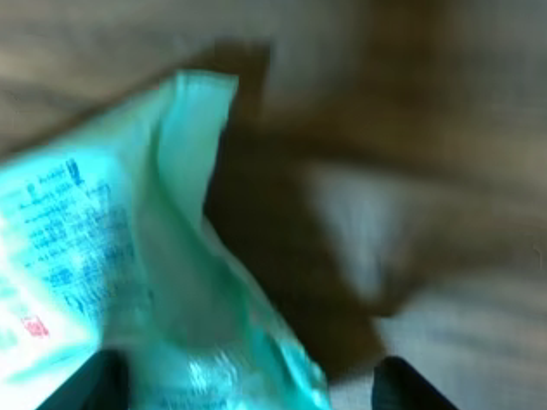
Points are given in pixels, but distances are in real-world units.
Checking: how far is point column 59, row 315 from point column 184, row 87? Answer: about 48 mm
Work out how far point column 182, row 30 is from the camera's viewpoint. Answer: about 88 mm
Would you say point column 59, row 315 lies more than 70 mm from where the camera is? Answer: yes
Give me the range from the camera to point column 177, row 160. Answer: about 94 mm
